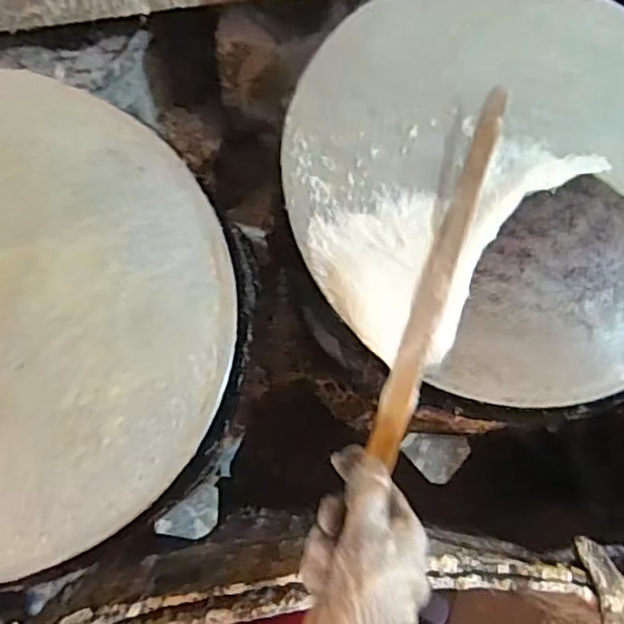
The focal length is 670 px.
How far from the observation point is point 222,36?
3.806ft

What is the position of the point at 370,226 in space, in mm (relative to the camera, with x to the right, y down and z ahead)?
(47, -65, 537)

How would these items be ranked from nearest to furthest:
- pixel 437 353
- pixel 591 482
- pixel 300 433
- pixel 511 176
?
pixel 437 353, pixel 511 176, pixel 591 482, pixel 300 433

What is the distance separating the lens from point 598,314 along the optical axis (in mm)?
531

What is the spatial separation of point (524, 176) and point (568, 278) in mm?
90

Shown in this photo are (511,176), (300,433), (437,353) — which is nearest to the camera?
(437,353)

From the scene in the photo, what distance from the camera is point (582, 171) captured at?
0.564 metres

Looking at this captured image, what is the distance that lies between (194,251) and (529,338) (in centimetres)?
26.9

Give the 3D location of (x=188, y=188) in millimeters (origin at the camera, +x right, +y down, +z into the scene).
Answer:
(-96, -94, 543)

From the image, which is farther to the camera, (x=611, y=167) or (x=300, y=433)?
(x=300, y=433)

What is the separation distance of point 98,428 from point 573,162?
1.424 feet

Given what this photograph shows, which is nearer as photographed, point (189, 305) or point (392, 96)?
point (189, 305)

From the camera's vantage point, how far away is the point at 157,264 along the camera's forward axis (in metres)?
0.521

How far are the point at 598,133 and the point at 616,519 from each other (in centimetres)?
52.8

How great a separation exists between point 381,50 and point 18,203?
1.021ft

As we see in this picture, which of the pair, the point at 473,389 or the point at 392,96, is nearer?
the point at 473,389

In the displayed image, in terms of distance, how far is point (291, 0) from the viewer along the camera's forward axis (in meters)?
1.119

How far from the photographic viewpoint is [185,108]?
137.7 centimetres

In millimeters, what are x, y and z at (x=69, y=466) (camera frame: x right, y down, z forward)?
(-175, 114, 482)

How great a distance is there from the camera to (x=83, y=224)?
52.7 cm

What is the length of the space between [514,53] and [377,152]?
14.8cm

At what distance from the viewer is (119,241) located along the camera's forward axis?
52.9cm

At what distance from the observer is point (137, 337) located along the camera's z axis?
50.3cm
